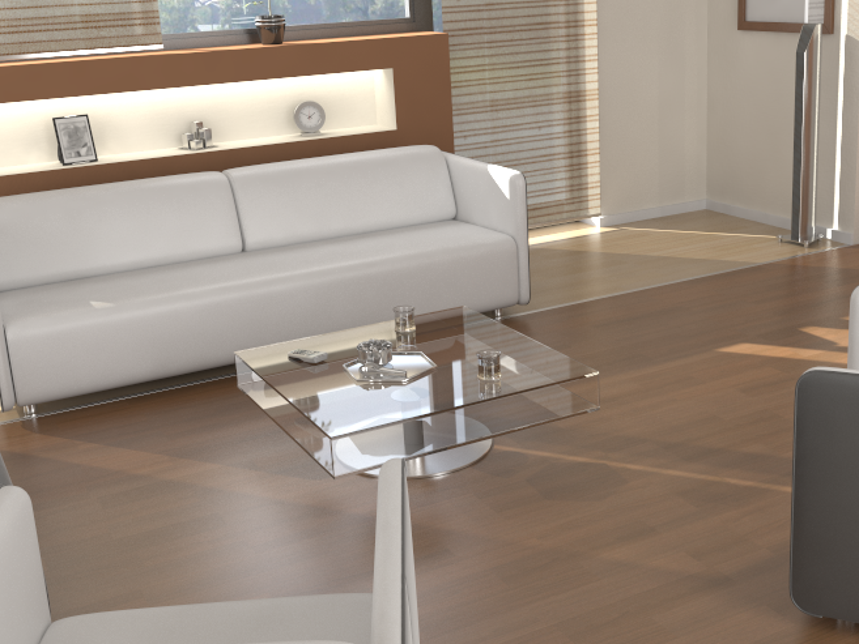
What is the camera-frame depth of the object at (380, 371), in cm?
368.4
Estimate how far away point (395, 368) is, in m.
3.746
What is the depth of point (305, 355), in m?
3.862
